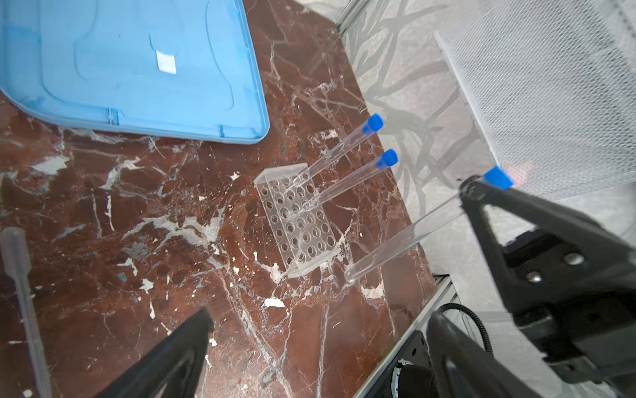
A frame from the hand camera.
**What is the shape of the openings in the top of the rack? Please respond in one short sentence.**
The openings in the rack are round.

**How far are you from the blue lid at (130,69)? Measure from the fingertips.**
It measures 318 mm.

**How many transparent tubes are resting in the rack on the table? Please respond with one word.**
Two

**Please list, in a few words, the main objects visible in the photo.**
Capped tubes, perforated rack, blue plastic lid, plastic pipette, robotic gripper

